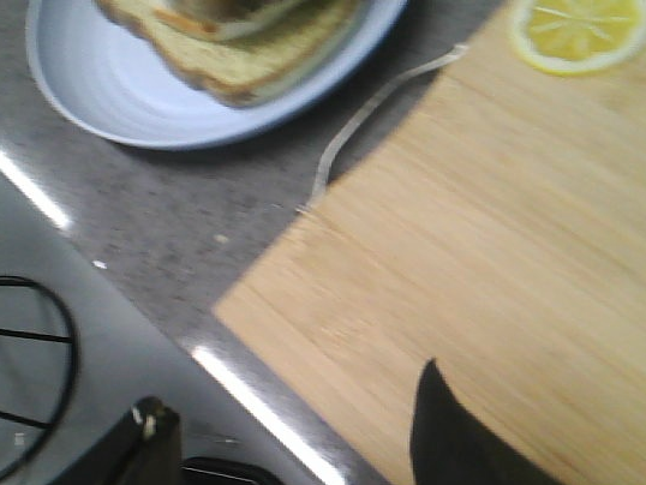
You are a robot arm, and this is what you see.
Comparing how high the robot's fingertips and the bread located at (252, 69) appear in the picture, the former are lower.
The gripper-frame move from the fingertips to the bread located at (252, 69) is 1.9 cm to the left, 6.3 cm up and 22.6 cm forward.
